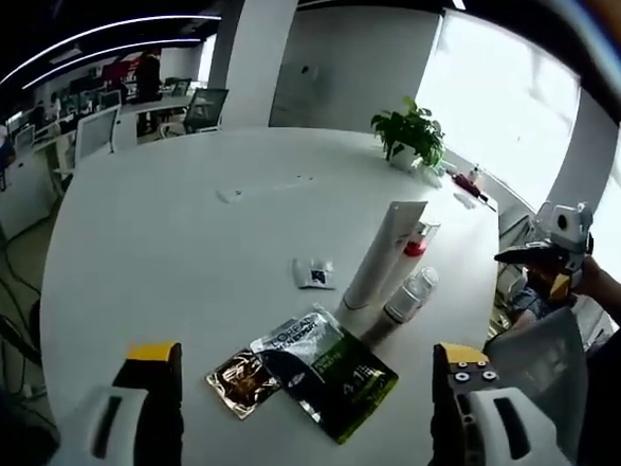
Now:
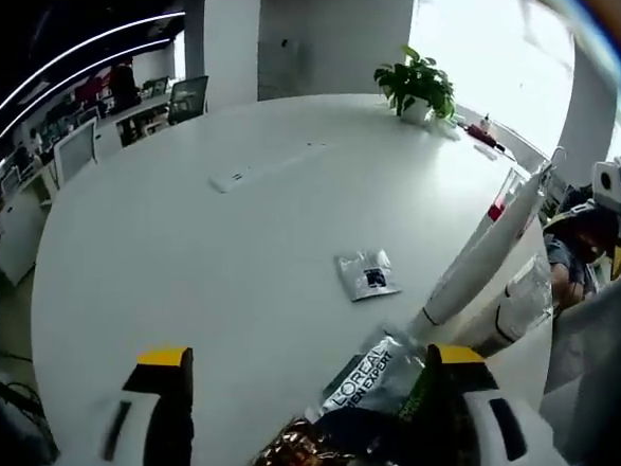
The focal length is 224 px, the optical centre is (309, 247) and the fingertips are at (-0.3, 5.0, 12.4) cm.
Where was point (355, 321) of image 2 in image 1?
[297, 299]
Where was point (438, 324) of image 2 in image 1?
[351, 308]
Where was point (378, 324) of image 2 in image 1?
[311, 304]
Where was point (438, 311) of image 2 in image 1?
[353, 300]
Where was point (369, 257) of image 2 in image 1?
[318, 263]
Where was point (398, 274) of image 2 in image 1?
[338, 280]
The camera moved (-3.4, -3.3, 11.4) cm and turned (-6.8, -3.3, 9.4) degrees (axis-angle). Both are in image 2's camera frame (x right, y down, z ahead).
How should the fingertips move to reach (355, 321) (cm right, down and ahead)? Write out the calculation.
Match in image 1: (297, 299)
Lens distortion: small
With the camera's turn undone = (297, 299) rotated by (6.8, 3.3, -9.4) degrees = (316, 272)
Shift in y = 272 - 321 = -49 px
Pixels from centre = 272 - 247 = 25 px
Depth = (focal length * move down - pixels from centre * move ahead) / shift = (224 * (-3.3) - 25 * 11.4) / (-49) = (-739.2 - 285) / (-49) = -1024.2 / (-49) = 20.9 cm
Right of the camera: about 4.5 cm
Down from the camera: about 7.3 cm
Offset = (right, down, depth) - fingertips = (4.5, 7.3, 20.9) - (-0.3, 5.0, 12.4) = (4.8, 2.3, 8.5) cm
Between the fingers? no
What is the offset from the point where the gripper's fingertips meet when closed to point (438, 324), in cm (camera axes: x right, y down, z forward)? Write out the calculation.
Match in image 1: (351, 308)
Lens distortion: too large to triangulate
Depth by eye: about 16.4 cm
Right of the camera: about 11.3 cm
Down from the camera: about 6.8 cm
Offset = (right, down, depth) - fingertips = (11.3, 6.8, 16.4) - (-0.3, 5.0, 12.4) = (11.6, 1.8, 4.0) cm
Between the fingers? no
